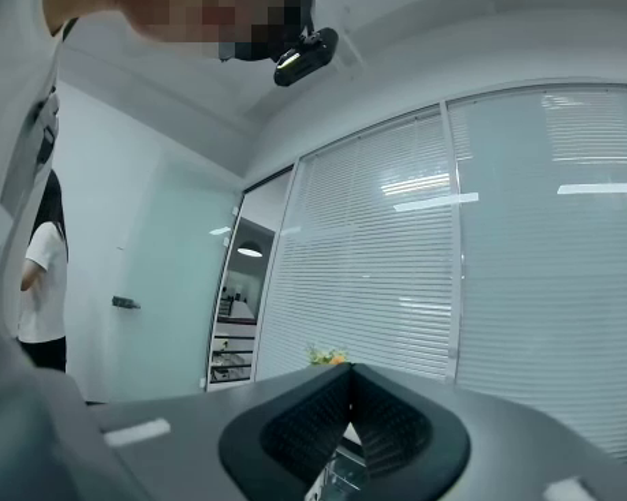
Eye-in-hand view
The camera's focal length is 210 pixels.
Estimate the real-world distance between the spot at pixel (230,97) and the spot at pixel (466,331). Report lengths in centimeters. A rough figure will do.
=> About 319 centimetres
Estimate the real-world distance between the spot at pixel (343,266) and the spot at pixel (440,228). Report lengths in centimeters. A rough figure will do.
=> About 48 centimetres
Estimate the real-world distance between the spot at pixel (332,262) and the spot at pixel (176,161). Report lengths in centimeters. A rough figure will do.
=> About 190 centimetres
In this image, which is closer: the spot at pixel (332,262) or the spot at pixel (230,97)?
=> The spot at pixel (332,262)
What's the z-distance of the spot at pixel (440,228) from the camera? Report lengths in centimeters. A rough figure will do.
=> About 71 centimetres
What's the depth of the spot at pixel (205,176) in this frame? Report lengths in centimeters. A rough figure will do.
=> About 202 centimetres
